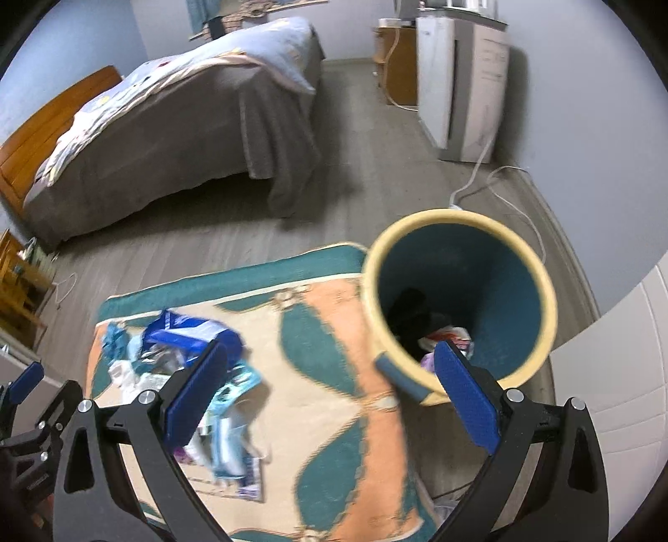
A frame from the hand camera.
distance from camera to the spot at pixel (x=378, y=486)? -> From where the picture was taken, the spot at pixel (x=378, y=486) is about 18.5 centimeters away.
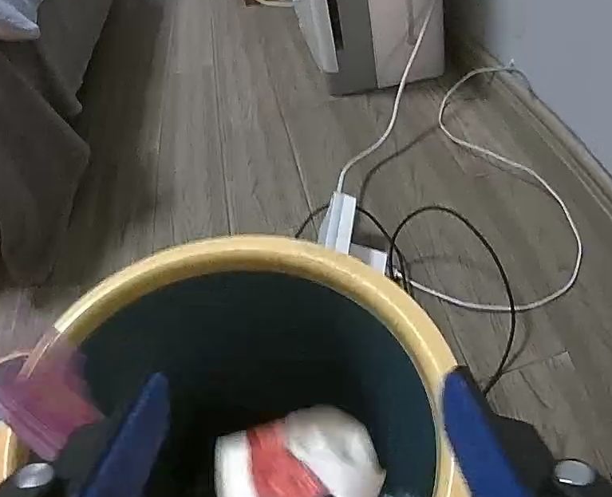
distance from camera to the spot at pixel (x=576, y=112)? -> From where the picture was taken, the spot at pixel (x=576, y=112) is about 58.8 centimeters away.
